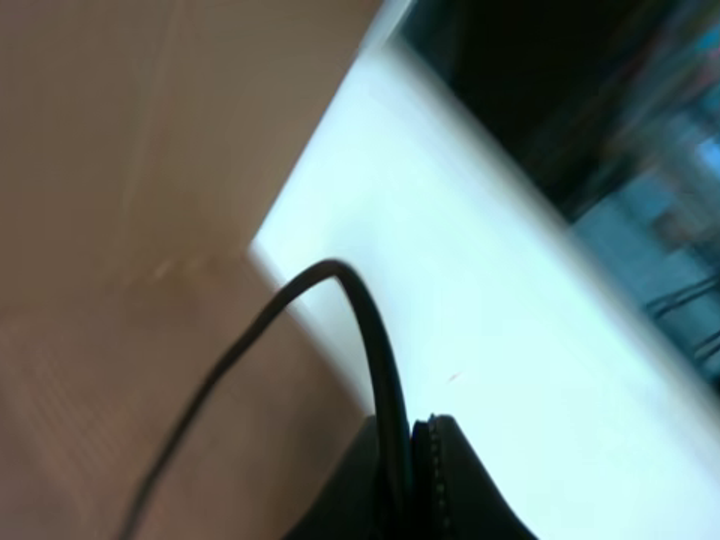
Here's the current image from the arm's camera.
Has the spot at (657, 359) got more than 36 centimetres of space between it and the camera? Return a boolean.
true
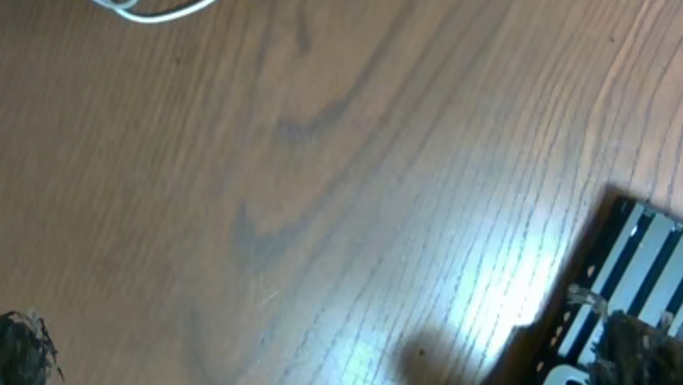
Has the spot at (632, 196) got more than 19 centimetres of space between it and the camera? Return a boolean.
true
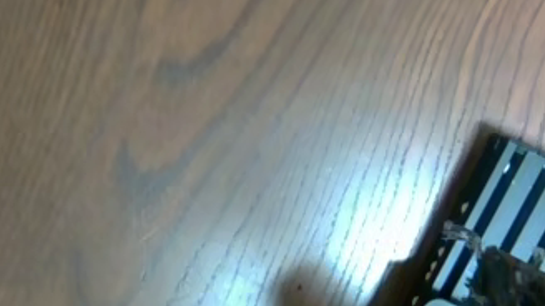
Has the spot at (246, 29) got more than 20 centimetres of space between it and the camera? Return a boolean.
true
